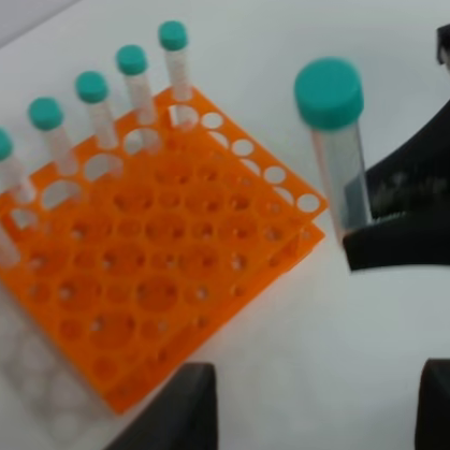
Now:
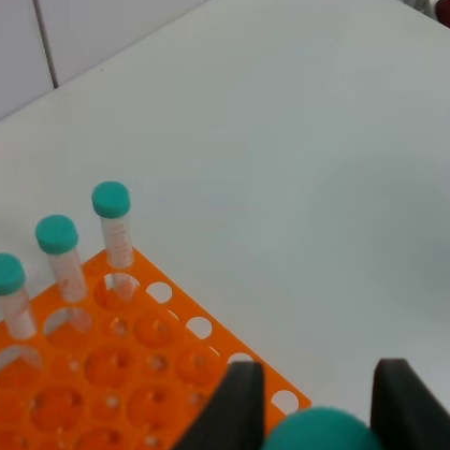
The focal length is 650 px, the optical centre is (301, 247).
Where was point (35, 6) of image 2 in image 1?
out of view
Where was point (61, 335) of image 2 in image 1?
[137, 152]
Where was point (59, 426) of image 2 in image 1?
[137, 214]
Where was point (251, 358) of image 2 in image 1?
[283, 170]
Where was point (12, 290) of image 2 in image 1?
[98, 99]
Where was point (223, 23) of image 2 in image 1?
out of view
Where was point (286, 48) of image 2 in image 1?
out of view
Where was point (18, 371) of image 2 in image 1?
[106, 175]
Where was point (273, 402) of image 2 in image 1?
[298, 205]
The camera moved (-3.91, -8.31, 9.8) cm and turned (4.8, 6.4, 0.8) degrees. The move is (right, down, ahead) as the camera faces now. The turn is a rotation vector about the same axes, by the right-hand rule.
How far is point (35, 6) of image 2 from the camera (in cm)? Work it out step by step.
Same point in image 1: out of view, so can't triangulate
Estimated depth ≈ 46.8 cm
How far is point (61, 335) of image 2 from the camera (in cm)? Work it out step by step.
Same point in image 1: (137, 152)
Lens distortion: small
Without the rotation = (137, 152) rotated by (-4.8, -6.4, -0.8) degrees = (58, 208)
Shift in y = 208 - 335 = -127 px
Pixels from centre = 208 - 247 = -39 px
Depth = (focal length · move down - pixels from centre · move ahead) / shift = (650 · (-8.31) - (-39) · 9.8) / (-127) = (-5401.5 - (-382.2)) / (-127) = -5019.3 / (-127) = 39.5 cm
